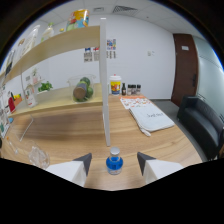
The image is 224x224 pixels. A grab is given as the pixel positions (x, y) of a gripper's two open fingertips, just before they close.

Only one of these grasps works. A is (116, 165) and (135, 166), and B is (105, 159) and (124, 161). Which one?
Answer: B

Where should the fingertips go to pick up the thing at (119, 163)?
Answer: [[105, 156], [124, 160]]

